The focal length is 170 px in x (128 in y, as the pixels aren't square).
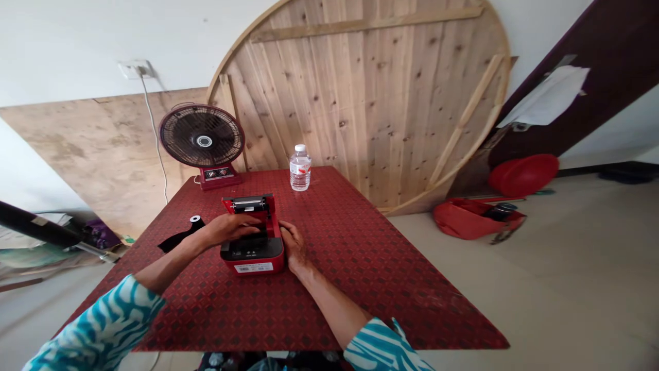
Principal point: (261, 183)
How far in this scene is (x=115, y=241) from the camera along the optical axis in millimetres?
1299

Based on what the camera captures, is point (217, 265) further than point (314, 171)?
No

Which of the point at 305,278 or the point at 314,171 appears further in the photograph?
the point at 314,171

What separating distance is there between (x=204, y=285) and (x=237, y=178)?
514mm

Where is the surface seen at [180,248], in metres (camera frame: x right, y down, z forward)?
(-0.134, 0.142, 0.273)

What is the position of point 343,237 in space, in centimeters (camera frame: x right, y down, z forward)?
(20.9, 18.4, 42.6)

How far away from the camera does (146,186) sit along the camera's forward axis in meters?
1.028

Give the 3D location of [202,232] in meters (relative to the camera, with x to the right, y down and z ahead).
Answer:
(-0.105, 0.112, 0.289)

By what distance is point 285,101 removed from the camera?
76.4cm

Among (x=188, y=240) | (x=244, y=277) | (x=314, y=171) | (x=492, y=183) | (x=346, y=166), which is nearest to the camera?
(x=188, y=240)

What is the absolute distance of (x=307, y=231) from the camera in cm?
45.3

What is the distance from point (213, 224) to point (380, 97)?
1.044 m

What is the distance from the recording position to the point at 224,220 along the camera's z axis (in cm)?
31.0

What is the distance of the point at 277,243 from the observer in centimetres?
32.2

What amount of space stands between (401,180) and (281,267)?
121.3 cm

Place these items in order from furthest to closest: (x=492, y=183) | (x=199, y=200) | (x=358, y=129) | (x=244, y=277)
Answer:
1. (x=492, y=183)
2. (x=358, y=129)
3. (x=199, y=200)
4. (x=244, y=277)

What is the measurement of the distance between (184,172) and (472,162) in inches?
90.42

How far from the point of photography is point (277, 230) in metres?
0.369

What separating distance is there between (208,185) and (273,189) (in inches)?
11.76

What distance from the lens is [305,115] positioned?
80.6cm

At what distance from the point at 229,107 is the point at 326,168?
22.70 inches

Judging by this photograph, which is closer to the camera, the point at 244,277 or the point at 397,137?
the point at 244,277

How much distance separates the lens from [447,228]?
4.015 feet
